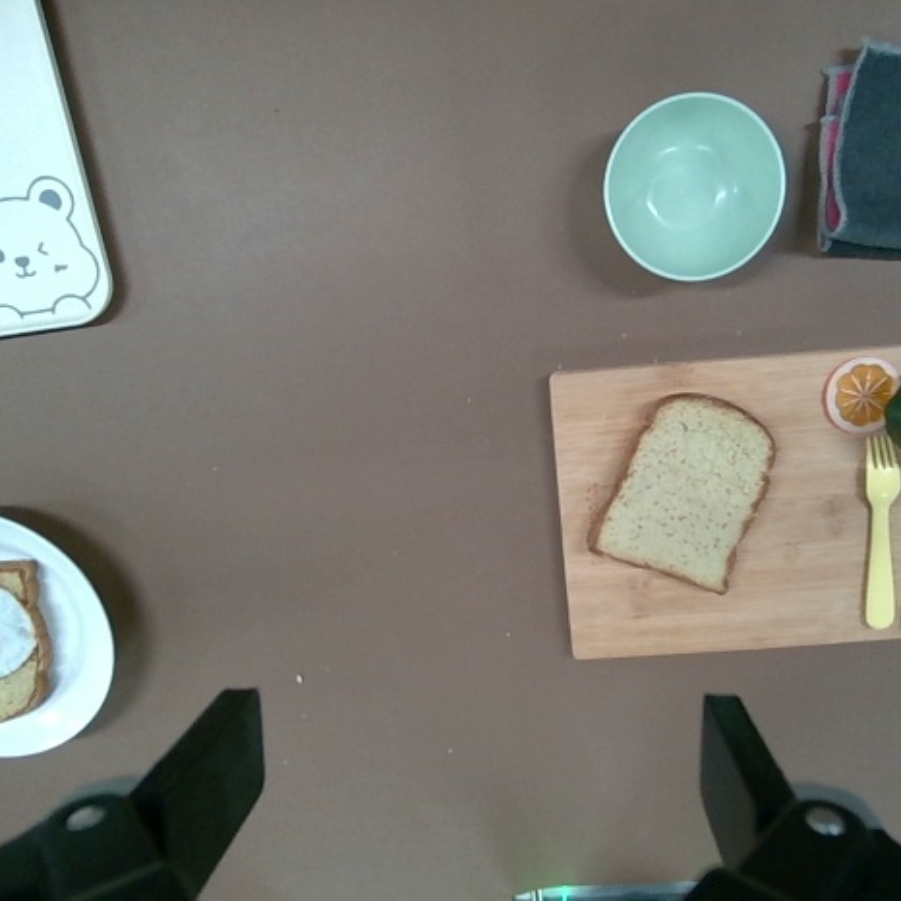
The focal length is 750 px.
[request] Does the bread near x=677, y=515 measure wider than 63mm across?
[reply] yes
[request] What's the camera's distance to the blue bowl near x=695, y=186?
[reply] 52.8cm
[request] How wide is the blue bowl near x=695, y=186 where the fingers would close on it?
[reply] 11.8cm
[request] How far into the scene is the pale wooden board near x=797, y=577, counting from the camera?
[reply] 59.1cm
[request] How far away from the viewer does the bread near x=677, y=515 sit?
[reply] 58.3cm
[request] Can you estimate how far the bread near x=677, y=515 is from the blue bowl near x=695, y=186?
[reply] 24.4cm
